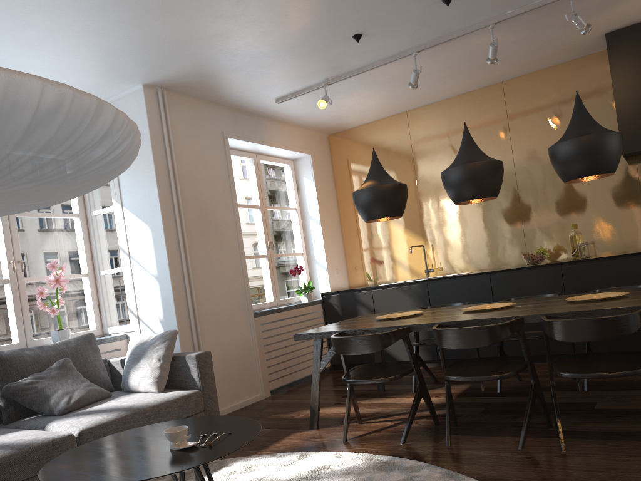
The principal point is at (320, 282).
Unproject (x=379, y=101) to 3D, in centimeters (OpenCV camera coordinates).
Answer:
(61, -188, 578)

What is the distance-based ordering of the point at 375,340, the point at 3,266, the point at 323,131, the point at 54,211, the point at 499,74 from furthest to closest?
the point at 54,211 → the point at 3,266 → the point at 323,131 → the point at 499,74 → the point at 375,340

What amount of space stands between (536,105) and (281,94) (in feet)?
8.38

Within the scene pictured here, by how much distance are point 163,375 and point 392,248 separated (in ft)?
11.4

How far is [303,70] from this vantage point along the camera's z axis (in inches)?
182

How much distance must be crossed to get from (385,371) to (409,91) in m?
3.26

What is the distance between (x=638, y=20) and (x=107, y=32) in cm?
417

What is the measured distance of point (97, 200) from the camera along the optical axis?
1185 inches

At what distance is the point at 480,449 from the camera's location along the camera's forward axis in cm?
301

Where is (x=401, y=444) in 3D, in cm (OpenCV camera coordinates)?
(48, 96, 327)

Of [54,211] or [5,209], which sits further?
[54,211]

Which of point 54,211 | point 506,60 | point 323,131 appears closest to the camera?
point 506,60

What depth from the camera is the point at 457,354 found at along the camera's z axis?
544cm

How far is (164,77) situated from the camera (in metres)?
4.36

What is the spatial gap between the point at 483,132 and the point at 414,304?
196cm

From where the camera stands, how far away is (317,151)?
6578mm

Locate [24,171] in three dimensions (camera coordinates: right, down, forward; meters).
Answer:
(-0.87, -0.32, 1.62)

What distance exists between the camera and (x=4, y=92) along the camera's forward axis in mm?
1330

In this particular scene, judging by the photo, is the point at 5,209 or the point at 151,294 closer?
the point at 5,209

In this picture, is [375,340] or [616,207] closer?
[375,340]

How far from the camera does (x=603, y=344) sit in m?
4.74

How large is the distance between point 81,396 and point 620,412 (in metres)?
3.33

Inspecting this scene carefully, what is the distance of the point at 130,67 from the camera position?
410 centimetres
